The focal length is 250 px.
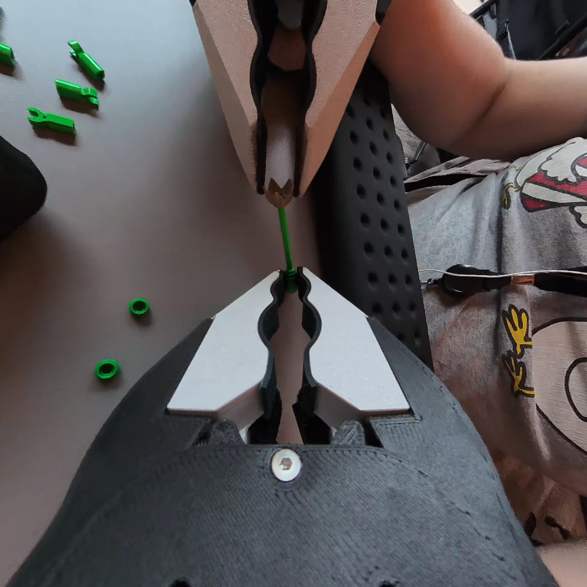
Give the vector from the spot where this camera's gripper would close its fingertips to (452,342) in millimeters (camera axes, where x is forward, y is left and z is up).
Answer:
(73, -146, -59)

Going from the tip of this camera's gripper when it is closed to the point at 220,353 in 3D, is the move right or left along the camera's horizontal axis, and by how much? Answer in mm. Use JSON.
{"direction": "left", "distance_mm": 23}

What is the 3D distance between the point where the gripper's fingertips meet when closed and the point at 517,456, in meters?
0.252

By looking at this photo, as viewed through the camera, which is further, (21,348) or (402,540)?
(21,348)

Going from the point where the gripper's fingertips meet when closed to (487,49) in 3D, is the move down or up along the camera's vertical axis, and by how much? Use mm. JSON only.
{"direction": "up", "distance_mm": 213}

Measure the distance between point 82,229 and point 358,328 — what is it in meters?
0.122

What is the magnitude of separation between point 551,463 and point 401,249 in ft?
0.654

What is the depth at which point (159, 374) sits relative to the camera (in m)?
0.074

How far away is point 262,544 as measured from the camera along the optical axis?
0.133 ft

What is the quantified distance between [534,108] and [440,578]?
0.370m

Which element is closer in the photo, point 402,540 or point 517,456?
point 402,540

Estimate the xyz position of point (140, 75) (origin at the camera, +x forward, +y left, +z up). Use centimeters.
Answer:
(12.8, 7.9, 11.3)

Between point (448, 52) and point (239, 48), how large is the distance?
0.242 metres

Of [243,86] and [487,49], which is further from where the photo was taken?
[487,49]

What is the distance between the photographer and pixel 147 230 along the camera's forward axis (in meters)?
0.119

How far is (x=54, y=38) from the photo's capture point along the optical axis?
11.0cm

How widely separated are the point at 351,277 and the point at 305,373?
0.100 meters

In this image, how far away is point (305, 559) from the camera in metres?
0.039

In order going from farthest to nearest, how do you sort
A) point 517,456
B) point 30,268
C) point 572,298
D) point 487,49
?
point 487,49 > point 517,456 > point 572,298 > point 30,268

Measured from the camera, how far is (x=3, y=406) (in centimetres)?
8.6

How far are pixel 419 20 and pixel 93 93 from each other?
0.250m

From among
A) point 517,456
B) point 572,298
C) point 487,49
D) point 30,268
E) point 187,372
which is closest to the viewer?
point 187,372

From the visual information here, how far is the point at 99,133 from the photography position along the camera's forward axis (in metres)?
0.114

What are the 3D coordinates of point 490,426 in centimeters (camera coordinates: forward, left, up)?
(21.7, -17.3, -11.7)

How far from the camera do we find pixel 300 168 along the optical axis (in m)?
0.102

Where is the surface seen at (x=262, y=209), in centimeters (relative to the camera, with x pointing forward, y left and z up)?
(15.6, 2.0, 5.3)

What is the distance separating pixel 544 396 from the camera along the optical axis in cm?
18.5
